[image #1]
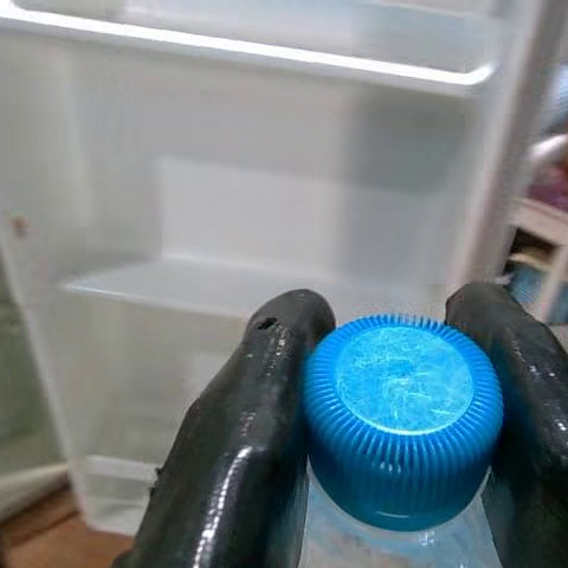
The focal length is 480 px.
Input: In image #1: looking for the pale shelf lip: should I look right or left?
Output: left
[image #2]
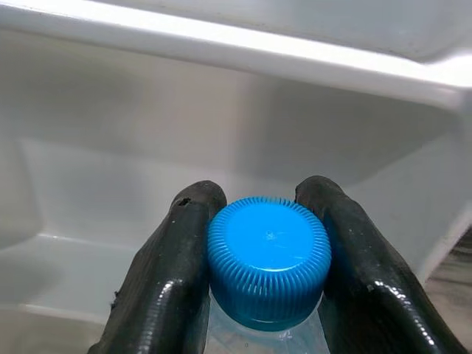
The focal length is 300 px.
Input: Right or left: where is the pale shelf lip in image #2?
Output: right
